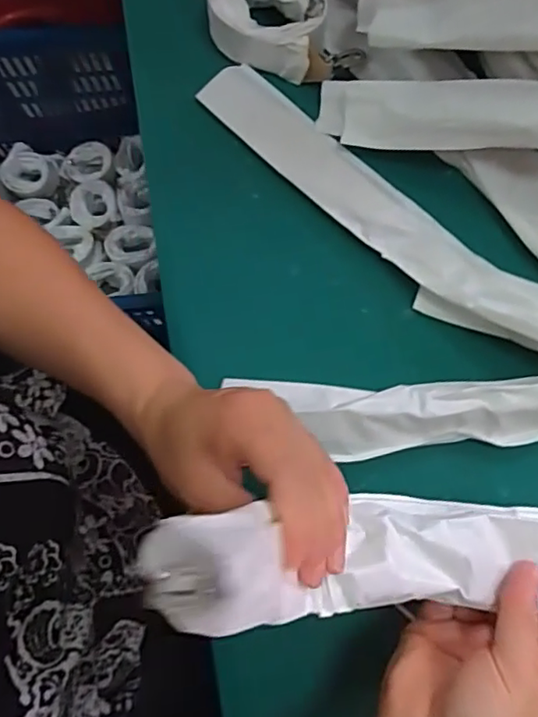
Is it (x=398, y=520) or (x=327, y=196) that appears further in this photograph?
(x=327, y=196)

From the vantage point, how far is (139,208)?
111.9 cm

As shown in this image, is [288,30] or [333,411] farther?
[288,30]

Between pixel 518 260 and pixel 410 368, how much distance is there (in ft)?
0.383

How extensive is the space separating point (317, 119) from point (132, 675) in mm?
441

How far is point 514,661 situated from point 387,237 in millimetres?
260

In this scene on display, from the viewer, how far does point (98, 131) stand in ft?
3.733

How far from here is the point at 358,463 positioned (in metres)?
0.391

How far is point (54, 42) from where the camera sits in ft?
2.960

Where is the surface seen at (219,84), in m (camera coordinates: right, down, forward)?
(-0.042, -0.234, 0.451)

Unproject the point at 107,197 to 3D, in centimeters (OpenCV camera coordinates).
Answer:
(-32.9, -33.8, 114.8)

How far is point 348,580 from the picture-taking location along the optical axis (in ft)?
1.004

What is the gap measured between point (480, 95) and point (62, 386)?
0.412 metres

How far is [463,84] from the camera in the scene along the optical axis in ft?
1.274

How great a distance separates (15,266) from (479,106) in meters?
0.328

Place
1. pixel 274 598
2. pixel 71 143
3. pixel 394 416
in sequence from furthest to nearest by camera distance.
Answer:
pixel 71 143 → pixel 394 416 → pixel 274 598

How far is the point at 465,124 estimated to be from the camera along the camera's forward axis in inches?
15.21

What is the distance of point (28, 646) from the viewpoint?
270 millimetres

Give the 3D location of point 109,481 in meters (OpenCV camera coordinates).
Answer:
(-0.124, 0.089, 0.493)

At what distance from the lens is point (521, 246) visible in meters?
0.419

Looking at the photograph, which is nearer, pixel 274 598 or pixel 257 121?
pixel 274 598

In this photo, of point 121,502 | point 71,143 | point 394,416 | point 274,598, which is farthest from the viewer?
point 71,143

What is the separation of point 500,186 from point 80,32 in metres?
0.796
